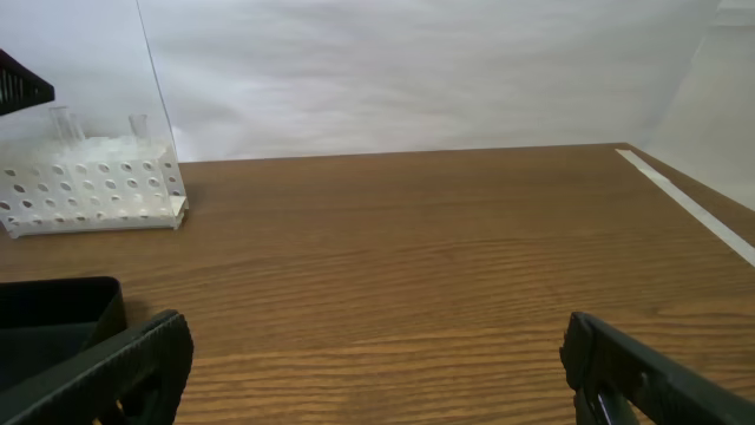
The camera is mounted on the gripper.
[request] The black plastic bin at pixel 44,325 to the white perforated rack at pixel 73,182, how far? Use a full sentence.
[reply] A string stretched from the black plastic bin at pixel 44,325 to the white perforated rack at pixel 73,182 would measure 15.4 cm.
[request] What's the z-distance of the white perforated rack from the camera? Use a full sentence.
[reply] The white perforated rack lies at roughly 39.9 cm from the camera.
